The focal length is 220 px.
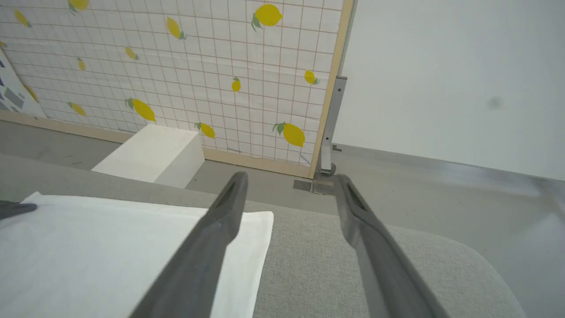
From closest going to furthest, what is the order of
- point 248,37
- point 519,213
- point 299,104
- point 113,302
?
point 113,302 → point 248,37 → point 299,104 → point 519,213

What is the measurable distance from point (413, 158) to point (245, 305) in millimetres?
979

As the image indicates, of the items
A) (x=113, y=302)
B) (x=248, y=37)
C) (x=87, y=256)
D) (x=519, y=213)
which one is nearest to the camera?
(x=113, y=302)

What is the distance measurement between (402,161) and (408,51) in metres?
0.502

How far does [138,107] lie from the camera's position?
83.3cm

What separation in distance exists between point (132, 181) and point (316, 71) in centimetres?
52.7

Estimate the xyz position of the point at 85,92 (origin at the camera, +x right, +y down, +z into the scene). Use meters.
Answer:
(-0.786, -0.264, 0.837)

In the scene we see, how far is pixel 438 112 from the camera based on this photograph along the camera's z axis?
0.795 meters

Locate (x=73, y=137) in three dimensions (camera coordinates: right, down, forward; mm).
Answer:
(-1025, -105, 1028)

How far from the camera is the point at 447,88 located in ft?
2.425

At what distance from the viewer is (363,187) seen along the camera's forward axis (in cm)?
88.6

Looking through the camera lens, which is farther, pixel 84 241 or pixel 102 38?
pixel 102 38

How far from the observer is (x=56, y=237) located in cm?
26.4

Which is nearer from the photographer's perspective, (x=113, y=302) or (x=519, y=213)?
(x=113, y=302)

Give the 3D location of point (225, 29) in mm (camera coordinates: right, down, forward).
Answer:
(-158, -360, 600)

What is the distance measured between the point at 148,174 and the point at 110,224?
421 mm

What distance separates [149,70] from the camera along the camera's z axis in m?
0.723

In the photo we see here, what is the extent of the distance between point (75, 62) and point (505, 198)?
1801mm

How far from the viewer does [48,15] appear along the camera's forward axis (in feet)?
2.154

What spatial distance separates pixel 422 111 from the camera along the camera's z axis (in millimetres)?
805

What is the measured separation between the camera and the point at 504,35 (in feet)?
2.008

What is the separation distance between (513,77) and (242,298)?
1.009m

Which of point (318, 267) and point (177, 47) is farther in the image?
point (177, 47)
